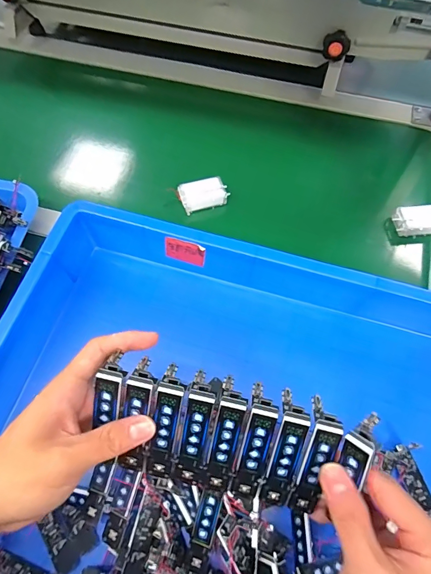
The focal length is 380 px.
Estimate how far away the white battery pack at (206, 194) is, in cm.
49.8
